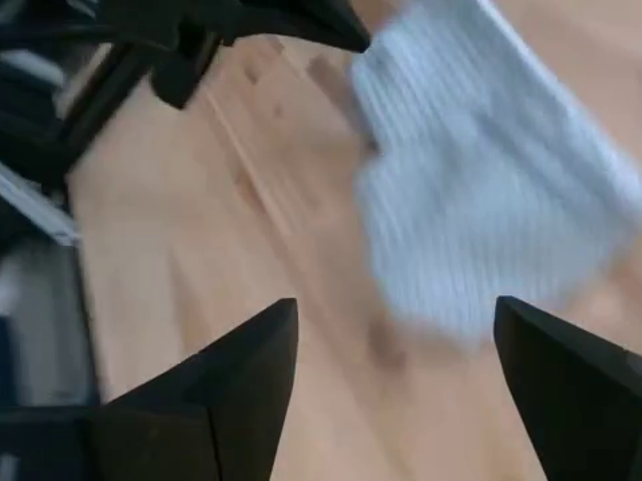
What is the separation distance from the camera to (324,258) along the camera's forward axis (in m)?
0.284

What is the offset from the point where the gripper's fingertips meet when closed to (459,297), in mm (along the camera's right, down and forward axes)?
(52, 11, 114)

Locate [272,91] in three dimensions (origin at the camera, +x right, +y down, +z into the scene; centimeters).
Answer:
(-3.9, -12.3, 36.4)

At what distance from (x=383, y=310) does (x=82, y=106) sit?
0.482 metres

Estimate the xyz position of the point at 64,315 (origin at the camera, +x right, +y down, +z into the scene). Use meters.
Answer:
(-0.263, 0.078, 0.471)

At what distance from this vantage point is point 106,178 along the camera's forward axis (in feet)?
1.658

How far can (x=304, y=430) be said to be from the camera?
25.9 centimetres

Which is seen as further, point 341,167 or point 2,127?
point 2,127

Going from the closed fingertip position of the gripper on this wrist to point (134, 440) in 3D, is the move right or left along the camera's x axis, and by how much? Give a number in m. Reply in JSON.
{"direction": "left", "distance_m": 0.038}

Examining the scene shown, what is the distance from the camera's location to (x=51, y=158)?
0.547m

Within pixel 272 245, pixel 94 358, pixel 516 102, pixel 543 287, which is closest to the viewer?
pixel 543 287

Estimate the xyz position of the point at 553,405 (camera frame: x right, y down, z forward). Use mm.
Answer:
(43, 31, 76)

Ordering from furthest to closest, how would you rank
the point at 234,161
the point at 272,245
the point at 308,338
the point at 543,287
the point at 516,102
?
1. the point at 234,161
2. the point at 272,245
3. the point at 308,338
4. the point at 516,102
5. the point at 543,287

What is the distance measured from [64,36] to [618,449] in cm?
56.4

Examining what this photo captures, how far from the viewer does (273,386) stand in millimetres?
86

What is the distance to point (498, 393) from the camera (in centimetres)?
19.8

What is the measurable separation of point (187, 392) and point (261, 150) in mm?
305

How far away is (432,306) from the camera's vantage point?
0.229 m

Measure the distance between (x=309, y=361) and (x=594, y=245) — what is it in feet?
0.562

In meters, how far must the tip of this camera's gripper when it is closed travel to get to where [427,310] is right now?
0.130

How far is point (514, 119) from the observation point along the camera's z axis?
0.226 m

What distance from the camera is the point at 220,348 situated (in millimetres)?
79

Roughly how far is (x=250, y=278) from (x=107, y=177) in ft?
0.913

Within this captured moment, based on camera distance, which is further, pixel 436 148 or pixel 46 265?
pixel 46 265

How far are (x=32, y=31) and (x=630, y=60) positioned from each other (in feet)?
1.705

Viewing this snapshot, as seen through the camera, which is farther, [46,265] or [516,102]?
[46,265]

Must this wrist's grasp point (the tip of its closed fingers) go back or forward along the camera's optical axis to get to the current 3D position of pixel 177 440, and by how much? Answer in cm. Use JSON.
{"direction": "back", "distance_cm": 5.6}
